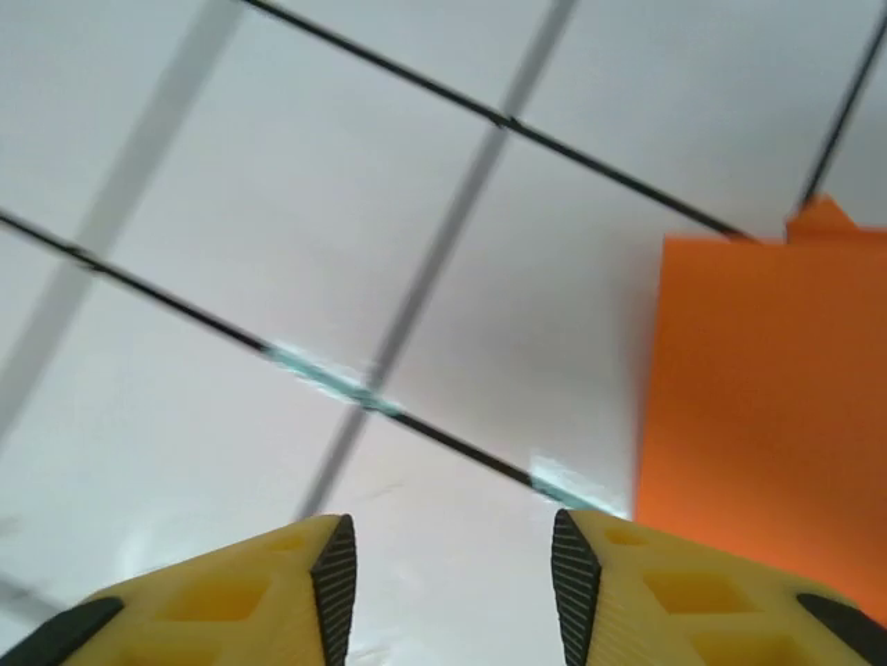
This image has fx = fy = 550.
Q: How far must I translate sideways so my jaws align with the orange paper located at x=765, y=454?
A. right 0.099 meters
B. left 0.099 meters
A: A
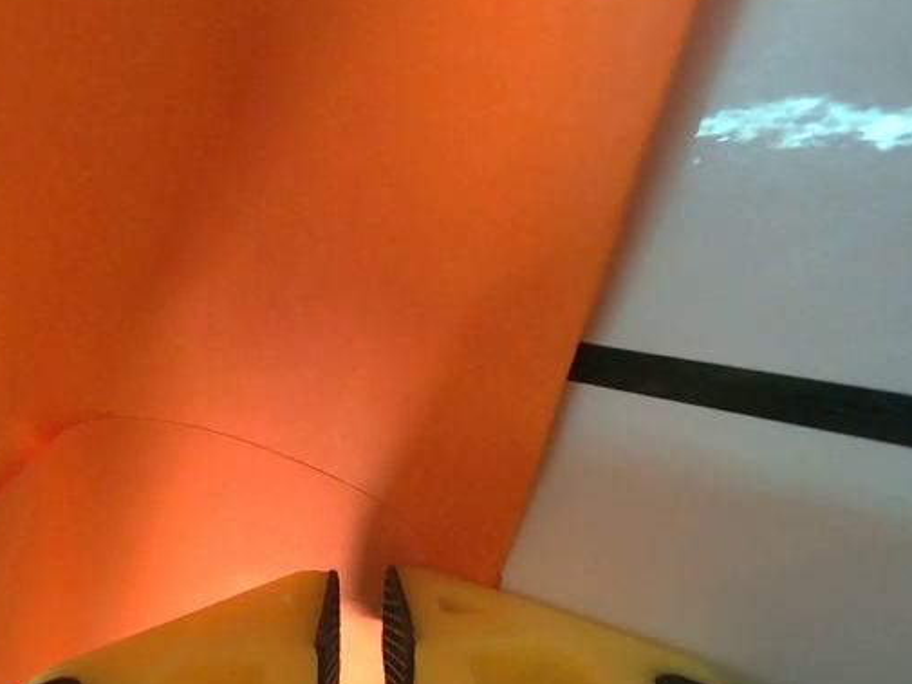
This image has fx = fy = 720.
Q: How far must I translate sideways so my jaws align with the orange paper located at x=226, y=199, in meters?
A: left 0.018 meters
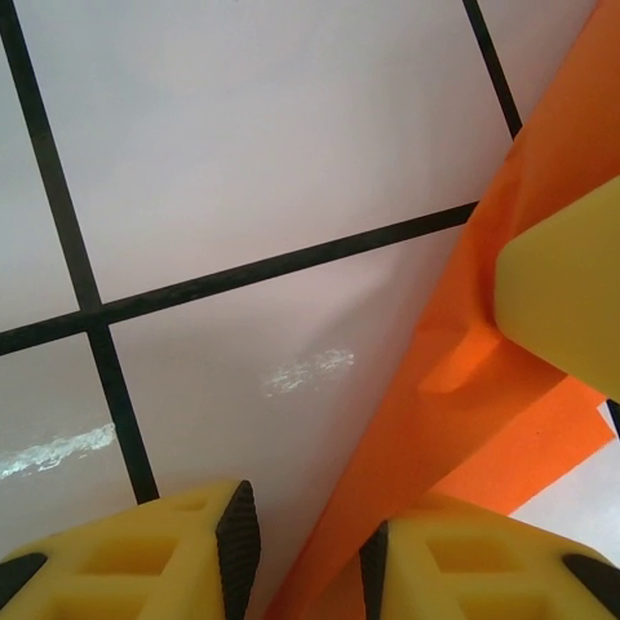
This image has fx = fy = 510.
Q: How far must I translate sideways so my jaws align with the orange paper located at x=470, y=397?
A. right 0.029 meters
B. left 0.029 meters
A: A
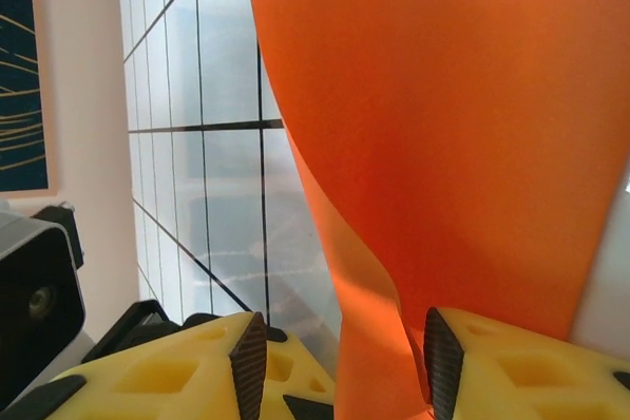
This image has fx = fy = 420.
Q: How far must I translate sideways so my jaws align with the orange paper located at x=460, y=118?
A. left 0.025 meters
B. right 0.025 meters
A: B
